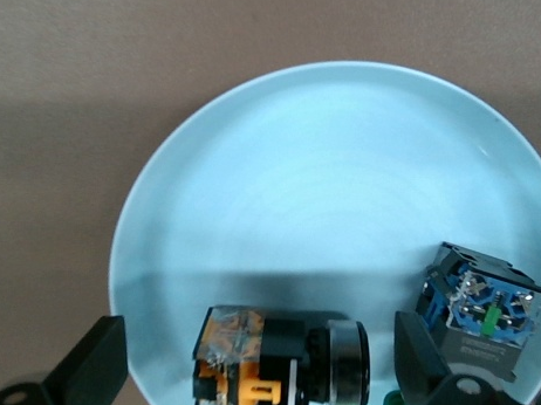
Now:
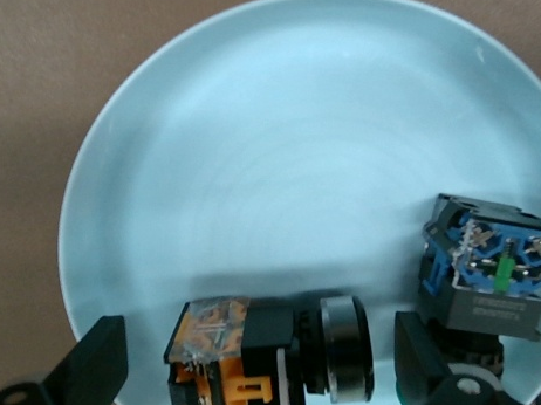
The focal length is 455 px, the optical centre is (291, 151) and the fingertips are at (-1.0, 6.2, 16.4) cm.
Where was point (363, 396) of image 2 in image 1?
out of view
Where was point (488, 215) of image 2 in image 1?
[484, 269]
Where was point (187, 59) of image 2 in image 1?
[245, 101]
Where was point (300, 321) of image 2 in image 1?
[309, 337]
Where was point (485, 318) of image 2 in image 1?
[470, 357]
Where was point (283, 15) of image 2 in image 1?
[333, 76]
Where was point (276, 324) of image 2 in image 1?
[290, 338]
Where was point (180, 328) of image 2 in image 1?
[206, 330]
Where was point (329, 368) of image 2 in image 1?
[332, 381]
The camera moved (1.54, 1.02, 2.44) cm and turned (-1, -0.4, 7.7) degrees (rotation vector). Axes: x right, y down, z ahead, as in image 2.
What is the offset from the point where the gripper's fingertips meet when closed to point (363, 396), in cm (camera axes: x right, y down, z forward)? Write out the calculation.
In image 1: out of view, so can't triangulate
Estimated depth: about 14.9 cm
Right of the camera = (x - centre x) * depth / focal length = (363 - 291) * 14.9 / 455 = 2.4 cm
Down from the camera = (y - centre y) * depth / focal length = (396 - 151) * 14.9 / 455 = 8.0 cm
From the fingertips = (right, down, depth) - fingertips = (2.4, 8.0, 14.9) - (-1.0, 6.2, 16.4) = (3.4, 1.8, -1.5) cm
Between the fingers? maybe
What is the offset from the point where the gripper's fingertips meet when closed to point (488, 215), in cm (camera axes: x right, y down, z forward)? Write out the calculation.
In image 1: (484, 269)
Lens distortion: small
Corrected for the turn = (484, 269) rotated by (1, 0.4, -7.7) degrees = (501, 234)
Parallax in y = 234 - 215 = 19 px
Pixels from centre = 234 - 151 = 83 px
Depth = (focal length * move down - pixels from centre * move ahead) / parallax = (455 * 1.02 - 83 * 2.44) / 19 = (464.1 - 202.52) / 19 = 261.58 / 19 = 13.8 cm
Right of the camera = (x - centre x) * depth / focal length = (488 - 291) * 13.8 / 455 = 6.0 cm
Down from the camera = (y - centre y) * depth / focal length = (215 - 151) * 13.8 / 455 = 1.9 cm
From the fingertips = (right, down, depth) - fingertips = (6.0, 1.9, 13.8) - (-1.0, 6.2, 16.4) = (7.0, -4.3, -2.6) cm
Between the fingers? no
